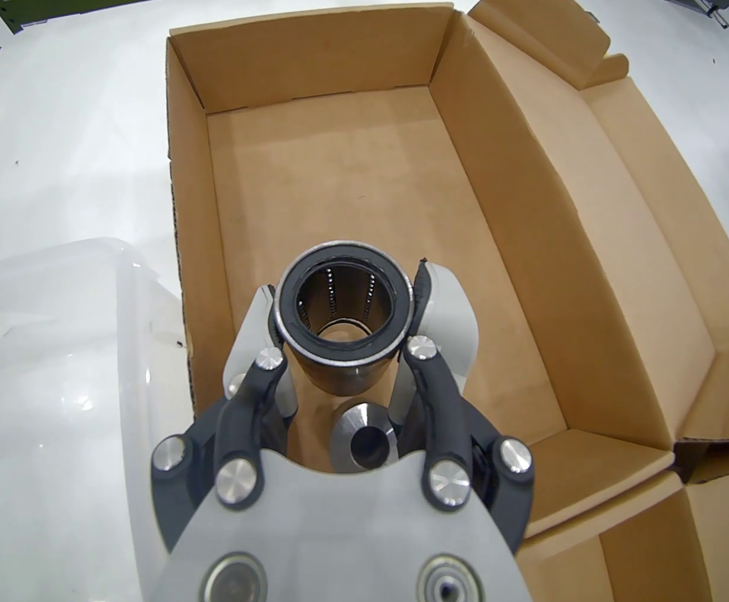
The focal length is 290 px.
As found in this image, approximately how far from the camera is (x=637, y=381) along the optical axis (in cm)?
13.9

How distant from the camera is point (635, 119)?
0.892 ft

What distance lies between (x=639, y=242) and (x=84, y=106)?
1.530ft

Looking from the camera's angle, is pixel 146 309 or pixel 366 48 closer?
pixel 146 309

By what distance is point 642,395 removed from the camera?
0.449 feet

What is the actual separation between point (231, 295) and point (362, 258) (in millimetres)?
120

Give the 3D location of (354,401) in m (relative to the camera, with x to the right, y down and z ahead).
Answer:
(-0.007, 0.062, 0.180)

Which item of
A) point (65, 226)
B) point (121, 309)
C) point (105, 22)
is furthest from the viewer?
point (105, 22)

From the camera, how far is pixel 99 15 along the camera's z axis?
9.58 inches

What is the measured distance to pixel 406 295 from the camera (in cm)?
10.5

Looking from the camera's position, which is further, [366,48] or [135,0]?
[135,0]

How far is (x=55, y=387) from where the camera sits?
16.8 cm

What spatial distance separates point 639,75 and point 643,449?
53.4 centimetres

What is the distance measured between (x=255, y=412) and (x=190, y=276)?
94mm

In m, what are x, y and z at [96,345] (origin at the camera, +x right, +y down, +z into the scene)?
(-0.176, 0.029, 0.177)

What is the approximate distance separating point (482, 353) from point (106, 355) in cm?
25.0

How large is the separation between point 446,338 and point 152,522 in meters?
0.106

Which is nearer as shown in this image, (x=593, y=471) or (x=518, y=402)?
(x=593, y=471)

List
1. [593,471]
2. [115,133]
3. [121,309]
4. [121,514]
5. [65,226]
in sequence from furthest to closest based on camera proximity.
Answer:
[115,133]
[65,226]
[121,514]
[593,471]
[121,309]

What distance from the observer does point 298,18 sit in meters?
0.172

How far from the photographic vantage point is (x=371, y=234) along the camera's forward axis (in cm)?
20.9

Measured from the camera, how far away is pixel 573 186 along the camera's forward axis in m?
0.160

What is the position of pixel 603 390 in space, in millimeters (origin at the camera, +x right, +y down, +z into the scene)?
(135, 51, 157)
